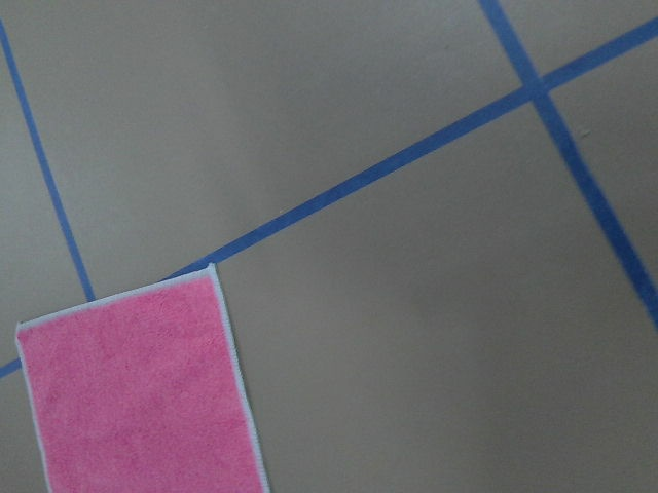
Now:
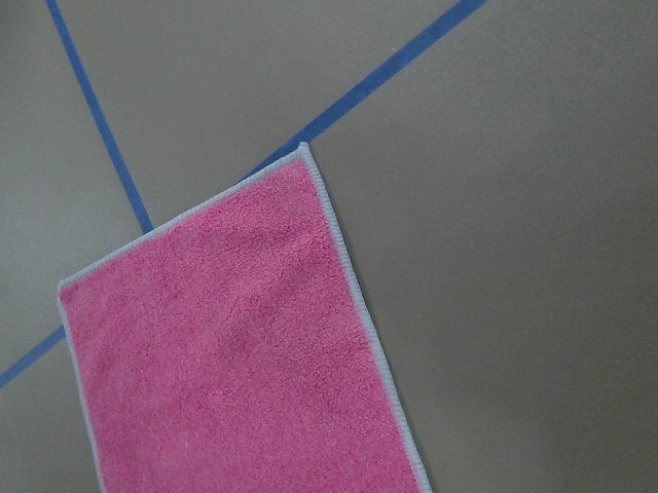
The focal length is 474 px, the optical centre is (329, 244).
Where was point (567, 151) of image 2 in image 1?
[384, 318]
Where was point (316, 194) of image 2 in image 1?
[217, 306]
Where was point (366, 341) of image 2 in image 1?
[244, 420]
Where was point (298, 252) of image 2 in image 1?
[201, 347]
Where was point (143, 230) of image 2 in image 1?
[86, 293]
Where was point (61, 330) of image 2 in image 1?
[18, 361]
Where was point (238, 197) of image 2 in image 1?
[160, 293]
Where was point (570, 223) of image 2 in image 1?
[380, 368]
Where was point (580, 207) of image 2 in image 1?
[388, 359]
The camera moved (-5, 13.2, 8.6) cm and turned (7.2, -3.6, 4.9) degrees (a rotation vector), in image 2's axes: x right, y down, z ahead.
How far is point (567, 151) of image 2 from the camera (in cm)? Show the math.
Match in image 1: (384, 318)
Lens distortion: small
Without the rotation = (384, 318) rotated by (-7.2, 3.6, -4.9) degrees = (425, 375)
Shift in y = 375 - 151 = 224 px
Pixels from centre = 375 - 244 = 131 px
Depth = (focal length · move down - pixels from centre · move ahead) / shift = (474 · 13.2 - 131 · 8.6) / 224 = (6256.8 - 1126.6) / 224 = 5130.2 / 224 = 22.9 cm
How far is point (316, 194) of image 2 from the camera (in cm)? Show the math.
Match in image 1: (217, 306)
Lens distortion: small
Without the rotation = (217, 306) rotated by (-7.2, 3.6, -4.9) degrees = (254, 375)
Shift in y = 375 - 194 = 181 px
Pixels from centre = 375 - 244 = 131 px
Depth = (focal length · move down - pixels from centre · move ahead) / shift = (474 · 13.2 - 131 · 8.6) / 181 = (6256.8 - 1126.6) / 181 = 5130.2 / 181 = 28.3 cm
